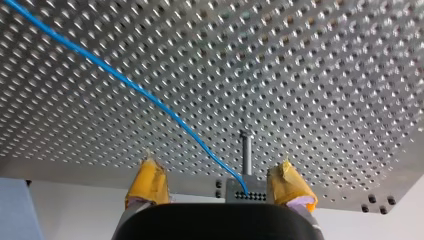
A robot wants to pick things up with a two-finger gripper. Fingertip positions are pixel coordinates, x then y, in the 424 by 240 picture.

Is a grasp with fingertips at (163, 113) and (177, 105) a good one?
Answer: Yes

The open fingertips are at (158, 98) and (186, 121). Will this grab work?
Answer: No

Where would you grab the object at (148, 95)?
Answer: [[169, 119], [185, 109]]

